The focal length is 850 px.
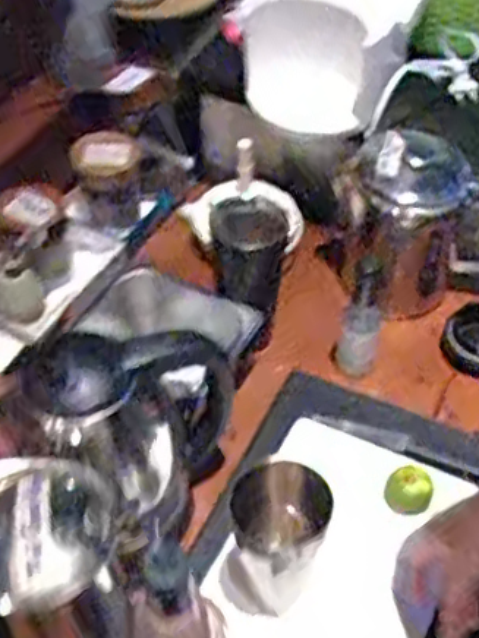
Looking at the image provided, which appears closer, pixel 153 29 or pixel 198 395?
pixel 198 395

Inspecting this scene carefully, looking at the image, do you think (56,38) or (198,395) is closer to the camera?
(198,395)

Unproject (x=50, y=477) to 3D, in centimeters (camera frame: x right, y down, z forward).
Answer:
(-14.7, 12.4, 66.3)

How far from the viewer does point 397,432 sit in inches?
35.19

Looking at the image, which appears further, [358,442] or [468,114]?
[468,114]

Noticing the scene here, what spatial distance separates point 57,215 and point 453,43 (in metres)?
0.523

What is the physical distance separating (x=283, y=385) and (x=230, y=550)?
0.212 m

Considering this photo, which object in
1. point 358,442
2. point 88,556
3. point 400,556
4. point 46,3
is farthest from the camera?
point 46,3

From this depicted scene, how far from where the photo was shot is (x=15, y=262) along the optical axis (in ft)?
3.077

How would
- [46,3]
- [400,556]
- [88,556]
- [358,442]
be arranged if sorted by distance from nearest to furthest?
[88,556] < [400,556] < [358,442] < [46,3]

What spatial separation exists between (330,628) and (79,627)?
0.241 meters

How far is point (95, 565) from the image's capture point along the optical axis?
620 mm

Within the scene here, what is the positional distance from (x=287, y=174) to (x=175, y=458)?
0.425 metres

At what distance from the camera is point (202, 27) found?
1110 millimetres

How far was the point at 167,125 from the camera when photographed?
109.0 centimetres

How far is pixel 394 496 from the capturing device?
32.12 inches

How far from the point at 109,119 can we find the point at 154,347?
15.53 inches

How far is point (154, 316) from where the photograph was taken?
0.961m

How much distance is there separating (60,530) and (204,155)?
25.36 inches

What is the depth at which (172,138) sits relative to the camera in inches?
43.39

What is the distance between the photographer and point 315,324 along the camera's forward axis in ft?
3.217

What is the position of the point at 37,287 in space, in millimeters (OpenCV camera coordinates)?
(-223, -33, 969)

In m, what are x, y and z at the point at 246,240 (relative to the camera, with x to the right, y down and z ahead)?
(0.008, -0.079, 0.887)
